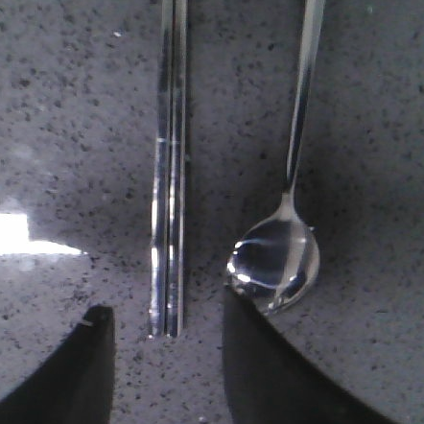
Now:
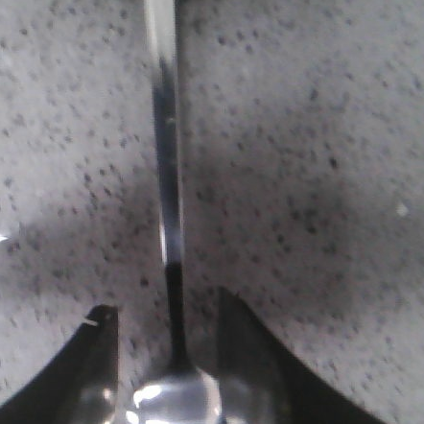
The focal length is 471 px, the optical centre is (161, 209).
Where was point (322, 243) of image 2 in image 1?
[403, 151]
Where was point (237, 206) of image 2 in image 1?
[344, 110]
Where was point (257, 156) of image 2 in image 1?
[366, 73]
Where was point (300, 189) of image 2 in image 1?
[394, 105]
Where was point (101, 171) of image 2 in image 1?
[248, 64]
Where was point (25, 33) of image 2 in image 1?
out of view
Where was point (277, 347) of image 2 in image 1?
on the gripper
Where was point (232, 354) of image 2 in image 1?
on the gripper
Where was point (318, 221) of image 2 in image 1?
[403, 132]
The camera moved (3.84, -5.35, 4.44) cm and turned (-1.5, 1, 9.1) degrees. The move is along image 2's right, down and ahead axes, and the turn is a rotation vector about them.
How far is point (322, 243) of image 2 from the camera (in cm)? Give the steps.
Match in image 1: (403, 151)
Lens distortion: small
Without the rotation = (403, 151) rotated by (1.5, -1, -9.1) degrees = (381, 102)
Disparity in y = 102 - 243 = -141 px
Pixels from centre = 102 - 209 = -107 px
Depth = (focal length × move down - pixels from centre × move ahead) / disparity = (471 × (-5.35) - (-107) × 4.44) / (-141) = (-2519.85 - (-475.08)) / (-141) = -2044.77 / (-141) = 14.5 cm
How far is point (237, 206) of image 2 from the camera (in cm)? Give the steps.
Match in image 1: (344, 110)
Lens distortion: small
Without the rotation = (344, 110) rotated by (1.5, -1, -9.1) degrees = (317, 71)
Disparity in y = 71 - 206 = -135 px
Pixels from centre = 71 - 209 = -138 px
Depth = (focal length × move down - pixels from centre × move ahead) / disparity = (471 × (-5.35) - (-138) × 4.44) / (-135) = (-2519.85 - (-612.72)) / (-135) = -1907.13 / (-135) = 14.1 cm
